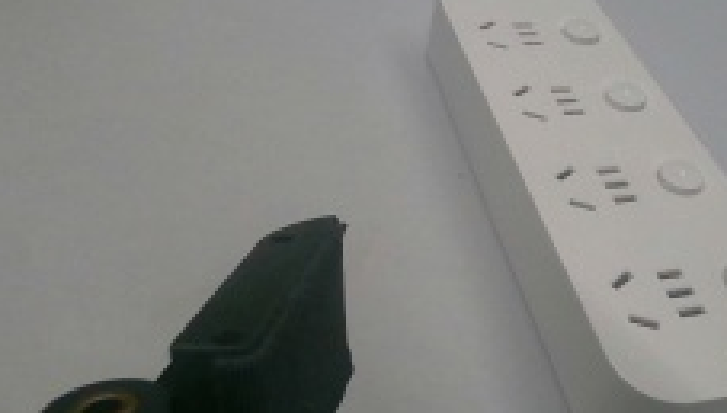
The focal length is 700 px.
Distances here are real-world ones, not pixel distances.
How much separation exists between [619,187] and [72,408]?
0.558 ft

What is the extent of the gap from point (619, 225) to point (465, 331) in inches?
2.11

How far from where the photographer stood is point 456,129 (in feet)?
0.86

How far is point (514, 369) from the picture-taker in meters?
0.19

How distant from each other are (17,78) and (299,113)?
0.331ft

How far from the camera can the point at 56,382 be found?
0.18 m

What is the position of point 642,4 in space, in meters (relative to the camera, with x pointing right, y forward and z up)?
(0.144, 0.345, 0.105)

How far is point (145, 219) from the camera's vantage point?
0.23m

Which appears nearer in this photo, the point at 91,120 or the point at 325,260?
the point at 325,260

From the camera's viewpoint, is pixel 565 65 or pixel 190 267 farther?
pixel 565 65

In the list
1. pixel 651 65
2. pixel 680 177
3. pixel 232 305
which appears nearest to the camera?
pixel 232 305

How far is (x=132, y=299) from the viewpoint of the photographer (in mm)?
204

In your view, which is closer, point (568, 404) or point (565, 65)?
point (568, 404)

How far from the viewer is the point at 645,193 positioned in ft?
0.65

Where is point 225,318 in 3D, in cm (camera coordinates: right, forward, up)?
(-1.4, 7.6, -1.2)

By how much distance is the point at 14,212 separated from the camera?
0.742 ft

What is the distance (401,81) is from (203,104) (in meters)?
0.08

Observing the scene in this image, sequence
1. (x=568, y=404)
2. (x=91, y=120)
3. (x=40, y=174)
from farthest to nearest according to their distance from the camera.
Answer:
(x=91, y=120)
(x=40, y=174)
(x=568, y=404)

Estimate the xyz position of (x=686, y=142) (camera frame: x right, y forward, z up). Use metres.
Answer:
(0.106, 0.216, 0.021)

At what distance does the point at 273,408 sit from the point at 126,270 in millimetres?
152

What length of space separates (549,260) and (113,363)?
0.385ft

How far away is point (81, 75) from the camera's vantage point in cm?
27.6

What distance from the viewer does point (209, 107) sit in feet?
0.88
